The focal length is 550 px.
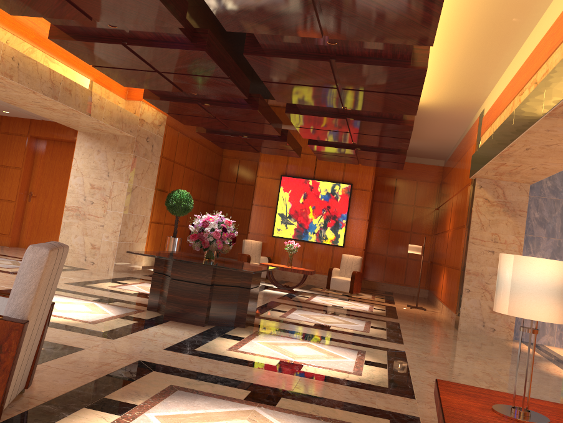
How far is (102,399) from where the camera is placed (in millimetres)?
3579

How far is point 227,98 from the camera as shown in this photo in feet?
30.7

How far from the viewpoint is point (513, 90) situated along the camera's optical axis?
7.46 metres

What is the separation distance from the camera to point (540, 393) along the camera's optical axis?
5.71 metres

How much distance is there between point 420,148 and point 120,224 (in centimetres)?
864

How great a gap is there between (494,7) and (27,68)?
6190 mm

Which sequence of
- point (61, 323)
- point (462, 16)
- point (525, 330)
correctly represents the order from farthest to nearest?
point (462, 16), point (61, 323), point (525, 330)

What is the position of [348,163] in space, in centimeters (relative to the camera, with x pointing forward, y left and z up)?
(1410, -172, 124)

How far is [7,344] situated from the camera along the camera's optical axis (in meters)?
2.82

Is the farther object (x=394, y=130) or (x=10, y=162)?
(x=10, y=162)

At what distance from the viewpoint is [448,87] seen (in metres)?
9.60

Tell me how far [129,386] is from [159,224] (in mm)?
10095

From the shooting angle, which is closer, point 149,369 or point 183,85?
point 149,369

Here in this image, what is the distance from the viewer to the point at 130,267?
11786 mm

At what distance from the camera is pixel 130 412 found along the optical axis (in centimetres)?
342

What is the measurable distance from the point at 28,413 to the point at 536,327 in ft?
9.02

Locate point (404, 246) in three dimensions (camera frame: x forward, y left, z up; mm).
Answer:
(16776, -3733, -1060)

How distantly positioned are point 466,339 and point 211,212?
10.4m

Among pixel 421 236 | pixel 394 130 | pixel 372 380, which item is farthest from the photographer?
pixel 421 236

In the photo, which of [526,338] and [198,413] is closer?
[198,413]

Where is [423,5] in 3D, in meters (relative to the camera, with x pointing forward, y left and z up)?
(4.58, -1.19, 1.73)

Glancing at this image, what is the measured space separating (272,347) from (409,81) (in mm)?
3535

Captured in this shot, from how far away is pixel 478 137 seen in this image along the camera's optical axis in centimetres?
1023
